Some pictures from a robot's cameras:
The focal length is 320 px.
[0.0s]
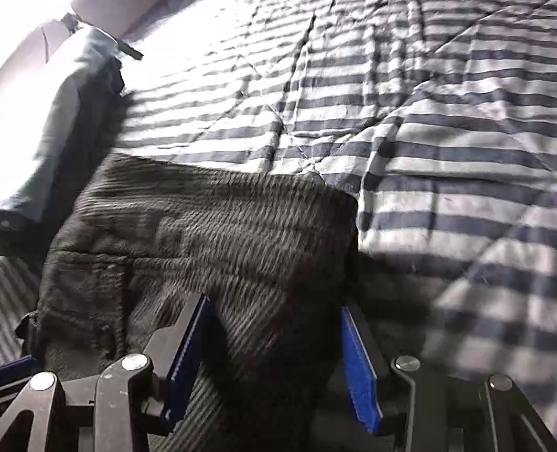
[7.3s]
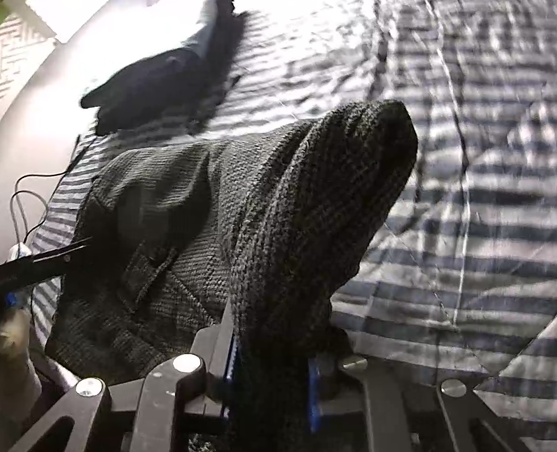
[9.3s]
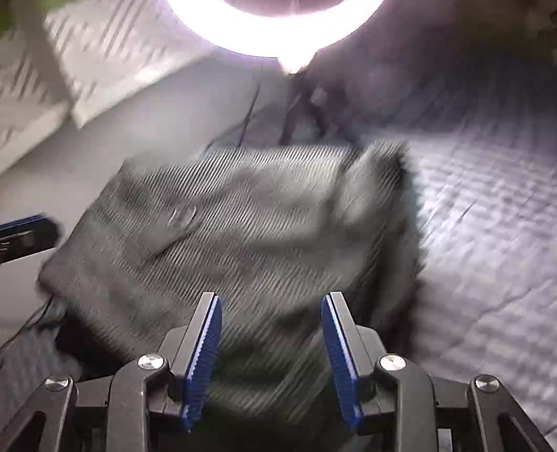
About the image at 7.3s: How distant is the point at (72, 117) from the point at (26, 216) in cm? 26.7 centimetres
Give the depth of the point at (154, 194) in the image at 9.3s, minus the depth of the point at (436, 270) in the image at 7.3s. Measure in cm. 8.2 centimetres
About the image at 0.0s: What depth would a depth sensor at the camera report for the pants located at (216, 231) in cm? 12.2 centimetres
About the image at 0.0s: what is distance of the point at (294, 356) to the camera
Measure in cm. 9.7 centimetres
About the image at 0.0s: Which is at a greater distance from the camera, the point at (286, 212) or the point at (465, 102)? The point at (465, 102)
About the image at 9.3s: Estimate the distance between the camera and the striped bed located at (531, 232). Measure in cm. 28.6 centimetres
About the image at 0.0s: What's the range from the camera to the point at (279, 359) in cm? 9.5 centimetres
